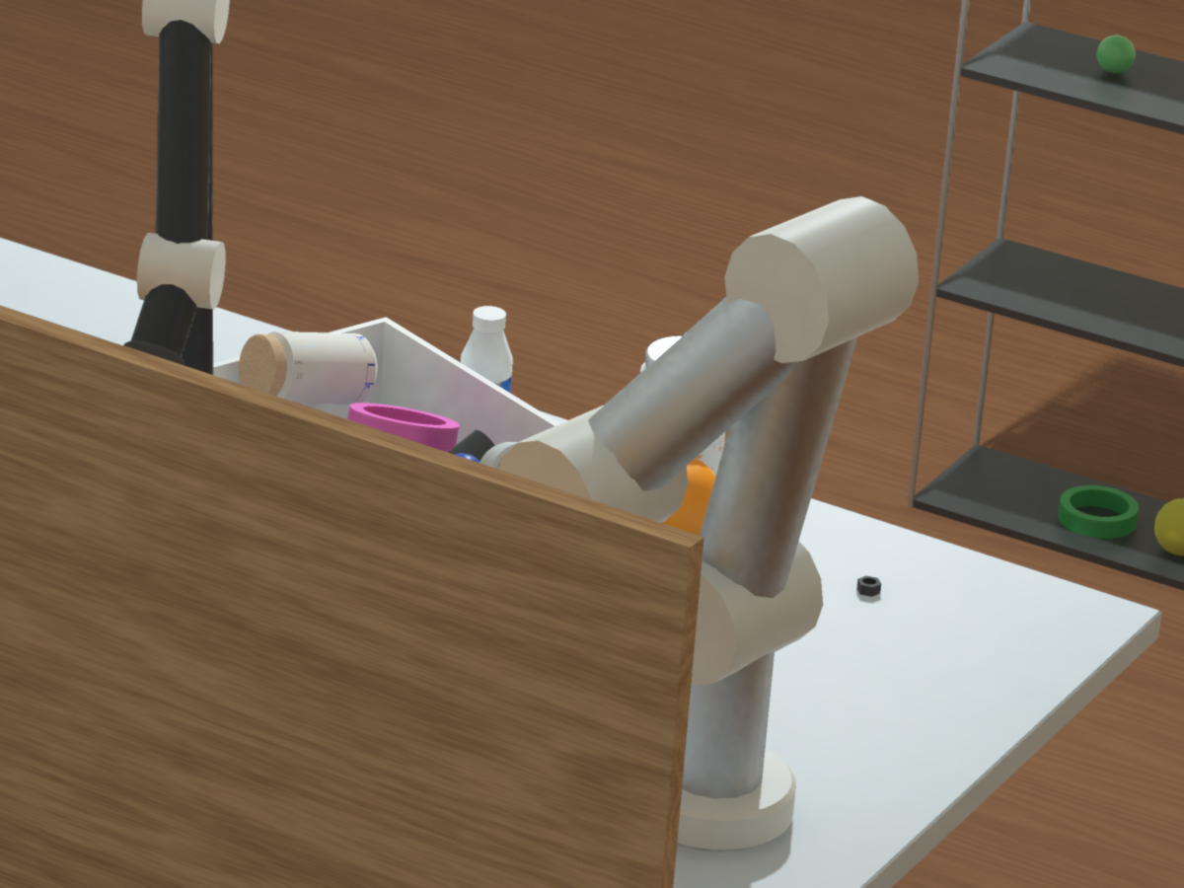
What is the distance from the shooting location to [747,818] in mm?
3648

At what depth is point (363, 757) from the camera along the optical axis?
3348mm

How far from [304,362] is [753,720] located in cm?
67.3

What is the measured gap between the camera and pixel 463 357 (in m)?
4.210

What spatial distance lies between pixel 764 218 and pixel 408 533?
338.0 cm

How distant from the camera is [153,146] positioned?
667.2cm

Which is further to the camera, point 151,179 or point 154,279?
point 151,179

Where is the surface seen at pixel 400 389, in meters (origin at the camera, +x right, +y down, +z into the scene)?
(-0.179, -0.051, 4.242)

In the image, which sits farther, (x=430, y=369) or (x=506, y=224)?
(x=506, y=224)

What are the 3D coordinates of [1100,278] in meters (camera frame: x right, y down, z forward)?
(0.638, -0.207, 5.714)

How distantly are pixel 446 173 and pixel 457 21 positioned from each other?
61.6 cm

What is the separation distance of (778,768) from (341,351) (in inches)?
26.18

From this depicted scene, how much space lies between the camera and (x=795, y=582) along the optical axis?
3.613 m

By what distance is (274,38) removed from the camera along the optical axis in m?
7.087

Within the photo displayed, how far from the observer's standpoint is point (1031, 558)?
223.71 inches

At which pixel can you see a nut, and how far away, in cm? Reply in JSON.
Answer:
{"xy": [868, 586], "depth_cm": 406.4}

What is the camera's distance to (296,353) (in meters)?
4.105
